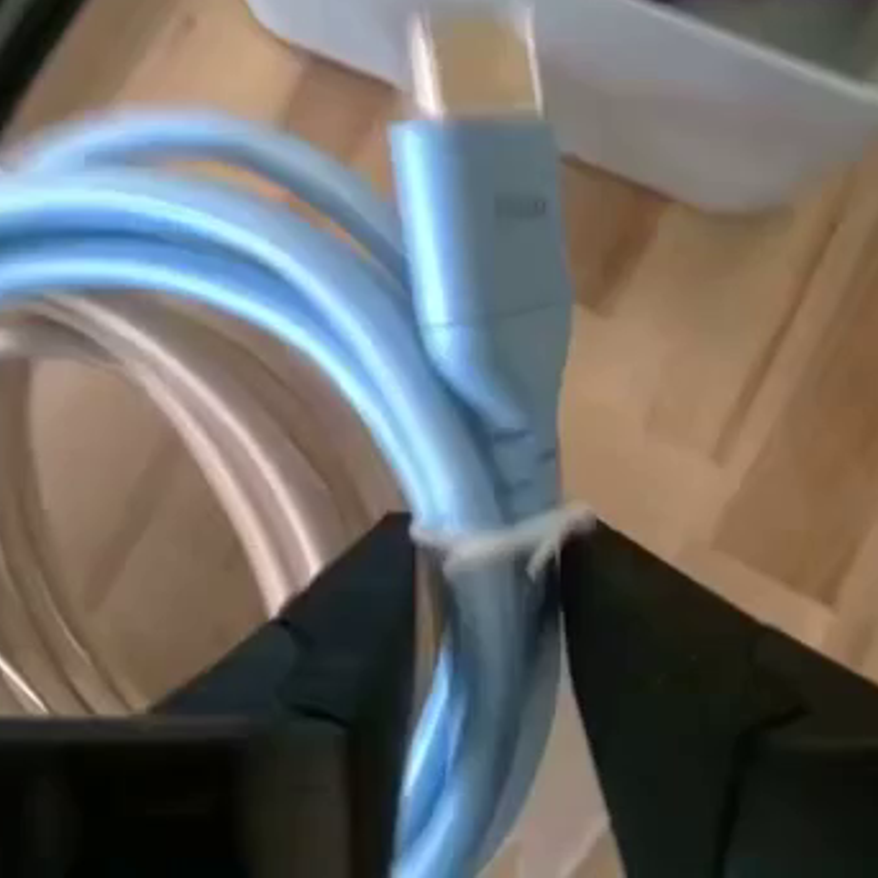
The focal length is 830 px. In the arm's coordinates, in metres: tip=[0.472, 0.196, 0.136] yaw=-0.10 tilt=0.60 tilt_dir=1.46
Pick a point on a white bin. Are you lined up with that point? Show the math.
White bin: at (694, 108)
Where the gripper would land if lowered vertically: (494, 569)
Offset right in the picture: about 0.055 m
Offset up in the picture: about 0.110 m
Picture right, in the arm's axes = (cos(yaw), sin(yaw)) = (cos(-0.10), sin(-0.10)) = (0.995, -0.100)
Picture up, in the arm's axes = (-sin(yaw), cos(yaw)) = (0.100, 0.995)
Move = offset right * picture right + offset up * picture up = 0.055 * (0.995, -0.100) + 0.110 * (0.100, 0.995) = (0.066, 0.104) m
Goal = tip + move = (0.472, 0.196) + (0.066, 0.104) = (0.538, 0.300) m
Distance to move = sqrt(0.066^2 + 0.104^2) = 0.123 m
Lined up (within 0.02 m)? 0.123 >= 0.02, so no
